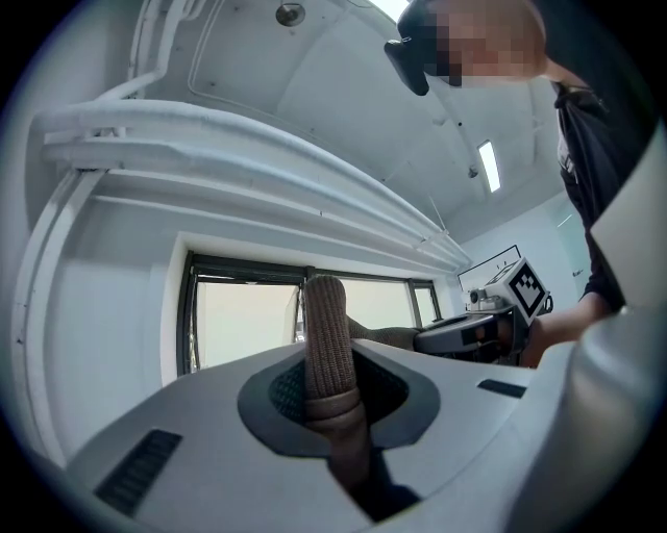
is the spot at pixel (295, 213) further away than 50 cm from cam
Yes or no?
Yes
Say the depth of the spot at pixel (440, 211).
Approx. 330 cm
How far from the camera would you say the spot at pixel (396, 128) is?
Approx. 157 cm
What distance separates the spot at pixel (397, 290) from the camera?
Approx. 222 cm
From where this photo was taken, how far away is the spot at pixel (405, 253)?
Approx. 195 cm
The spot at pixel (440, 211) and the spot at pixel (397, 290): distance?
Approx. 260 cm
